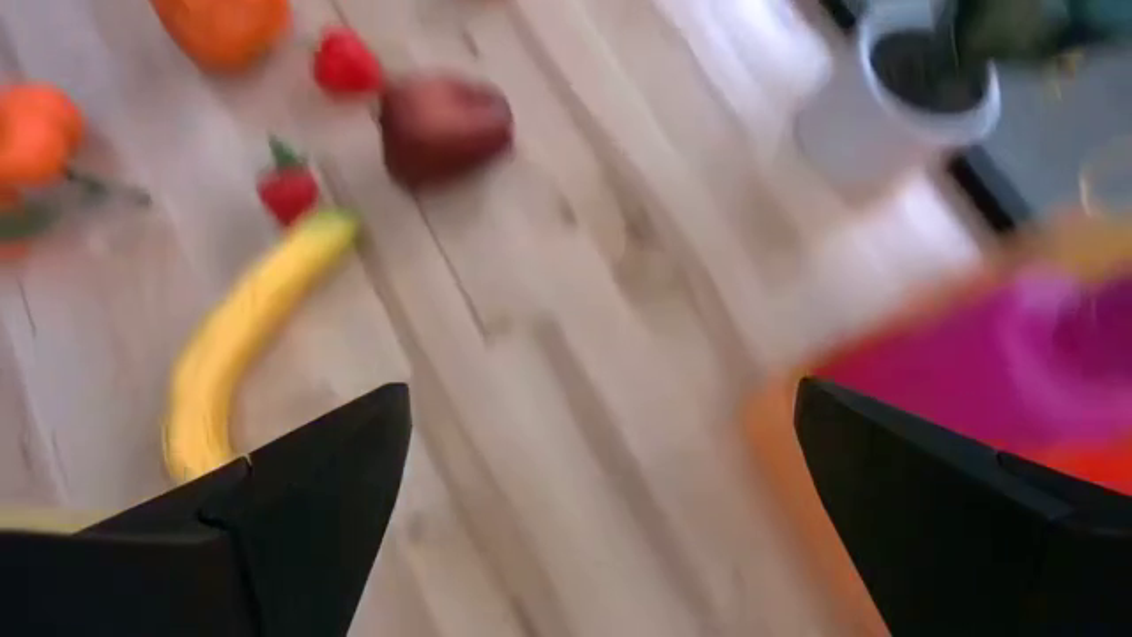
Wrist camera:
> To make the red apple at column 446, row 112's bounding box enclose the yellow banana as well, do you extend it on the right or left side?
Left.
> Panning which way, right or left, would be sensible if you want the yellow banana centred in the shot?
Left.
